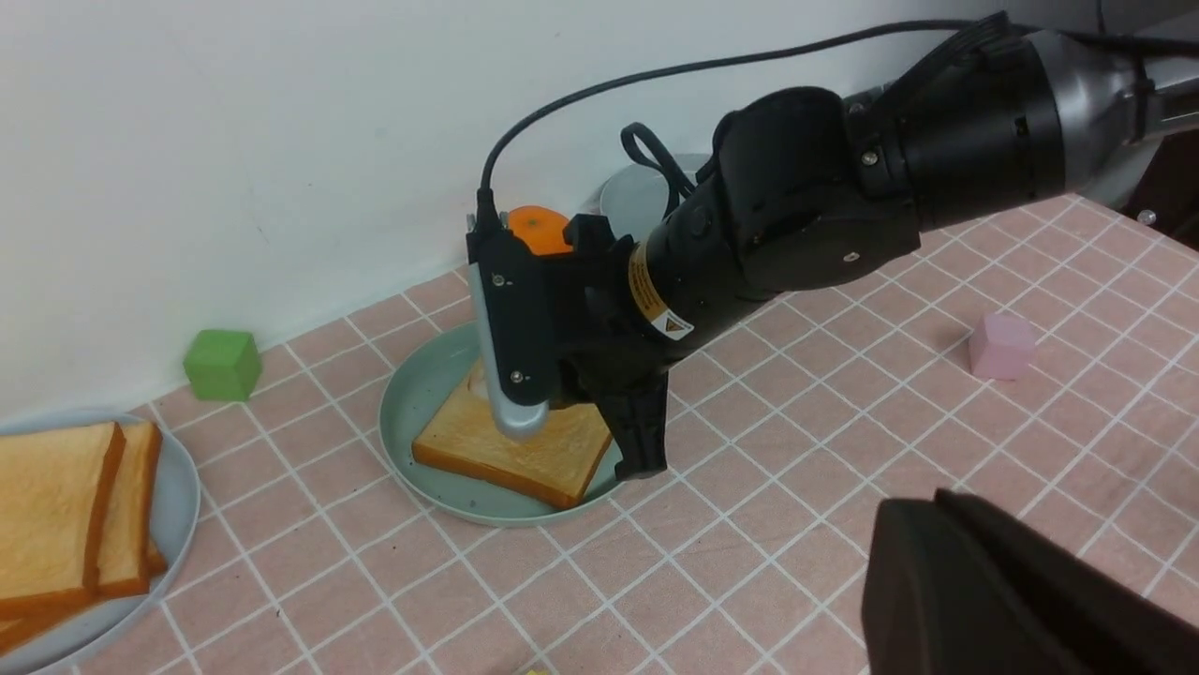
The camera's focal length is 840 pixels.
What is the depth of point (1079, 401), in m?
0.625
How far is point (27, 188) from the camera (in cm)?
46.9
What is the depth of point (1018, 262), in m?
0.747
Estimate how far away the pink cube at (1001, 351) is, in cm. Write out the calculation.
Physical size: about 4.8 cm
Opposite edges: (1001, 314), (1001, 379)
Size in pixels = 379 - 314 = 65 px
Distance from the camera = focal length * physical size / size in pixels = 840 * 4.8 / 65 = 62.0 cm
